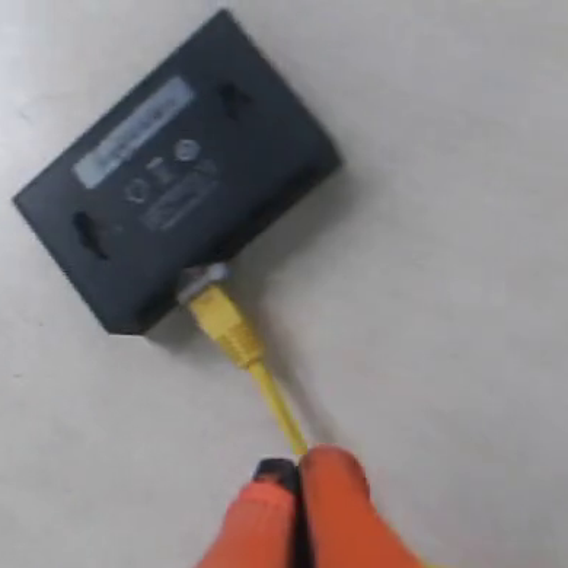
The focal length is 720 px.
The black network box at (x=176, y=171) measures 5.5 centimetres across.
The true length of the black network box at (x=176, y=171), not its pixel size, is 8.4 centimetres.
